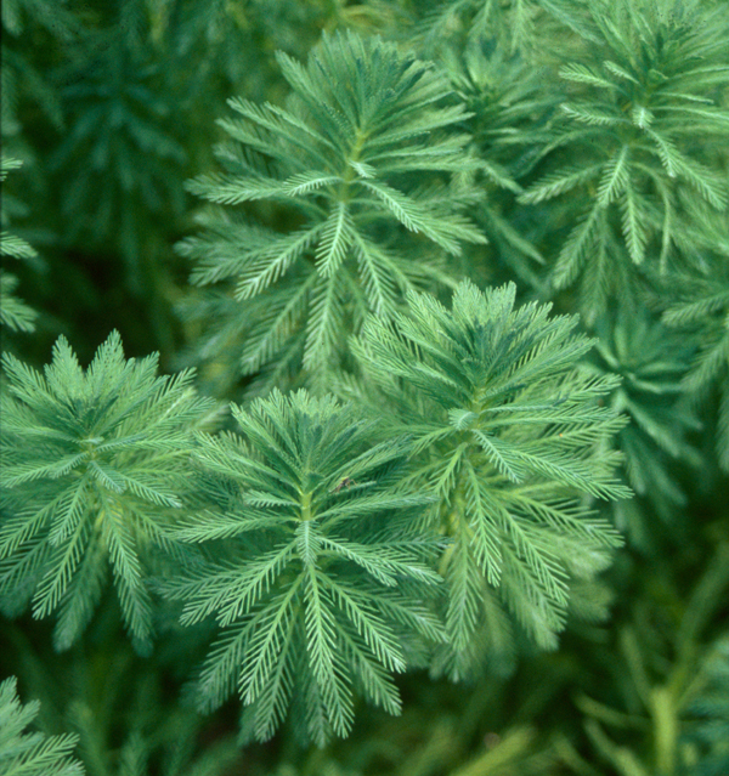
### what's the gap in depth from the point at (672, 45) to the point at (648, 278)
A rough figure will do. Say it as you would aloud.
two inches

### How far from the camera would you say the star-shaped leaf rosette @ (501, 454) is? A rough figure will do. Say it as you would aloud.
ten inches

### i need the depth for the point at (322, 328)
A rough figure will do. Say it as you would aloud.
eleven inches

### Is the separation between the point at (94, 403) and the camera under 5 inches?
nope

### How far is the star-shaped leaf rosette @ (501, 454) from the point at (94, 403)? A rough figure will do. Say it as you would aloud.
four inches

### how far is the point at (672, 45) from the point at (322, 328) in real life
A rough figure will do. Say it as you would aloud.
five inches

